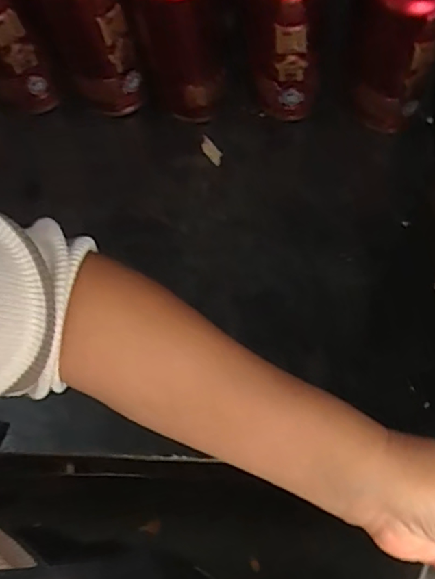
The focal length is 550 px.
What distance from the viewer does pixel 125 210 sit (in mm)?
661

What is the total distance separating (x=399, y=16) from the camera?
1.814 feet

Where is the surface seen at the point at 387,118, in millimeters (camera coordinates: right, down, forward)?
(195, -184, 636)

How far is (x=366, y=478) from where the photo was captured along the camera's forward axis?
0.218m

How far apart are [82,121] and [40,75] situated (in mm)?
59

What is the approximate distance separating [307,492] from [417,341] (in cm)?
34.4

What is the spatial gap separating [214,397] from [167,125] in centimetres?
49.5

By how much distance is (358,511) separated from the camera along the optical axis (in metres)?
0.229

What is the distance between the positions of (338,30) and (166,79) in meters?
0.206

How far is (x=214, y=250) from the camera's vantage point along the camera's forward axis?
2.095 feet

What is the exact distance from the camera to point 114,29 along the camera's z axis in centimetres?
62.9

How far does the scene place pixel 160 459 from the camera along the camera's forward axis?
514mm

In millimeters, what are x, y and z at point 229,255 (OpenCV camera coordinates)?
(18, -31, 635)

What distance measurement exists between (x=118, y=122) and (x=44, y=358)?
474 mm

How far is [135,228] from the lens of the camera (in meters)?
0.653

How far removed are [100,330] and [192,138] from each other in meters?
0.448

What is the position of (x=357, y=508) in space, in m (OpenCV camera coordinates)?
(0.064, 0.100, 0.227)

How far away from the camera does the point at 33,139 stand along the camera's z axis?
0.763 m
